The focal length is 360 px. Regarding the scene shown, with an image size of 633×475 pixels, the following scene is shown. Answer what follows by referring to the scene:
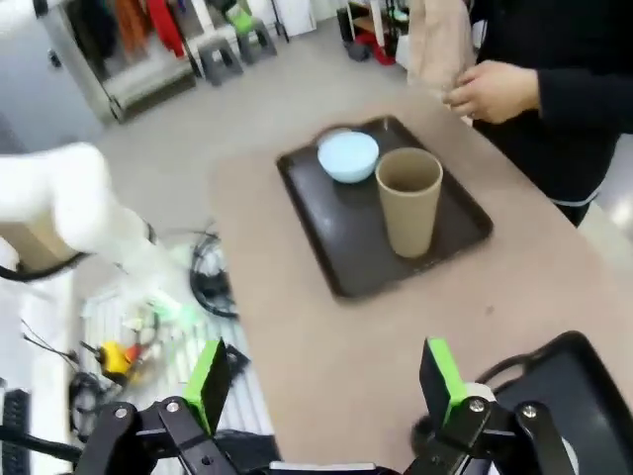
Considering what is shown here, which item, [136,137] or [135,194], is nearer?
[135,194]

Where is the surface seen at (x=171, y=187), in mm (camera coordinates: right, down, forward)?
(-1029, -407, 2303)

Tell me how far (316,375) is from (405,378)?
125 mm

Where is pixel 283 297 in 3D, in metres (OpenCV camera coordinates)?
(-0.061, 0.082, 0.575)

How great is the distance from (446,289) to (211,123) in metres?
2.654

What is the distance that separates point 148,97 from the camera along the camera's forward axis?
134.55 inches

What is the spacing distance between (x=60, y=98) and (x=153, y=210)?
2034 mm

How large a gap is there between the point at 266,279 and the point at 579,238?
549 mm

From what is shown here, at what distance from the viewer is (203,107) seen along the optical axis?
289.7 centimetres

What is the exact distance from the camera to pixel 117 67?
3135 millimetres

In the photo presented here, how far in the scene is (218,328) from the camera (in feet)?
2.415

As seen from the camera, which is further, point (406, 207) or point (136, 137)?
point (136, 137)

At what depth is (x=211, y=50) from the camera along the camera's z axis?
118.93 inches

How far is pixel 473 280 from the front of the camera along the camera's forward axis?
20.29 inches

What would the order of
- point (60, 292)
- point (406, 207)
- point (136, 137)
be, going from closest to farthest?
point (406, 207) → point (60, 292) → point (136, 137)

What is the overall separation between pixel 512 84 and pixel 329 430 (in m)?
0.552

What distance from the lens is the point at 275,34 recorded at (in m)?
3.491

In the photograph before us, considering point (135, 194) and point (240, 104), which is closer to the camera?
point (135, 194)

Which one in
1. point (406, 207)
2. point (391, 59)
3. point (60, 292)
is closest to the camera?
point (406, 207)

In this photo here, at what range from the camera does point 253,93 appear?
111.45 inches

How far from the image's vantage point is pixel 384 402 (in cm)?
44.4

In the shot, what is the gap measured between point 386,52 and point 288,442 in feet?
9.519

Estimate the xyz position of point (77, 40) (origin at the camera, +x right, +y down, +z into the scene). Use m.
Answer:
(-2.445, -2.075, 2.569)
